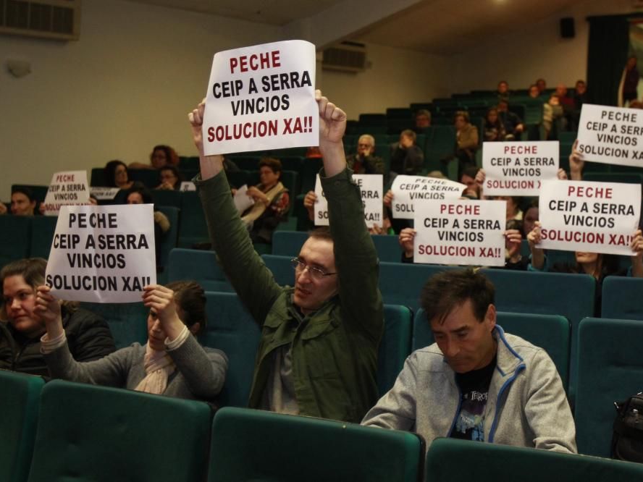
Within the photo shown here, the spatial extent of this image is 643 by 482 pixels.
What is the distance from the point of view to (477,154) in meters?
9.44

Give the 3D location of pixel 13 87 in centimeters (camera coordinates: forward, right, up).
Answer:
(1026, -361, 180)

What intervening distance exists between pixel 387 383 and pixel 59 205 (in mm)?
4033

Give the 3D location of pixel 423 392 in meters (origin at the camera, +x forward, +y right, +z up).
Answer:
(2.20, 0.26, -0.38)

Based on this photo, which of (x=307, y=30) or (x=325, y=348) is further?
(x=307, y=30)

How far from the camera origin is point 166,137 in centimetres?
1205

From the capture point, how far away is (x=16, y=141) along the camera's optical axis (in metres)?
10.3

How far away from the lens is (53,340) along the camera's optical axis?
2.67m

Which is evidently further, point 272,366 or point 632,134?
point 632,134

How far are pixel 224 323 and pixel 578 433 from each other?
3.96 feet

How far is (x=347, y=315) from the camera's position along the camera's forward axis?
253cm

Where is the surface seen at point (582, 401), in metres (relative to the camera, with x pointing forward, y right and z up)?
(2.71, 0.81, -0.50)

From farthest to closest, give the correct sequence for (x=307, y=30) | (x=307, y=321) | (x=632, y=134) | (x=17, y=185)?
(x=307, y=30)
(x=17, y=185)
(x=632, y=134)
(x=307, y=321)

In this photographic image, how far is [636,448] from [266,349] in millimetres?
1052

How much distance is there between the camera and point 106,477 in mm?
1922

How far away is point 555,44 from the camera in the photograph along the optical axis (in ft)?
58.6

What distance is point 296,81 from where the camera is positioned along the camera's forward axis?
242cm

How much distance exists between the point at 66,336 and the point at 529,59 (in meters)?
16.5

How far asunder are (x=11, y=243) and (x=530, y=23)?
47.9 ft

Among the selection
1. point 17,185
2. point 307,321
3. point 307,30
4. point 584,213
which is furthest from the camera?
point 307,30

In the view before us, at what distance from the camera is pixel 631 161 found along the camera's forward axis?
5009mm

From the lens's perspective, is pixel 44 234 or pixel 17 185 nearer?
pixel 44 234

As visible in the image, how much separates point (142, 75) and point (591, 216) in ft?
28.8
